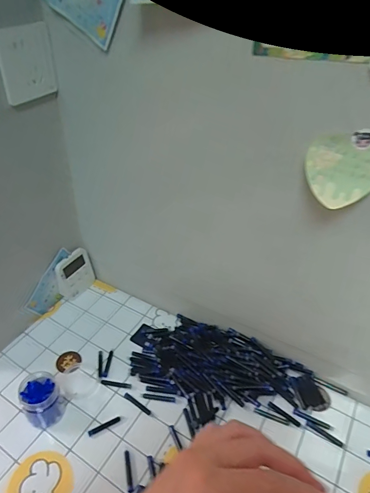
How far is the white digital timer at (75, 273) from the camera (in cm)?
68.0
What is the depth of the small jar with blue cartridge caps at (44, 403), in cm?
49.2
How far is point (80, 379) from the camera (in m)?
0.54
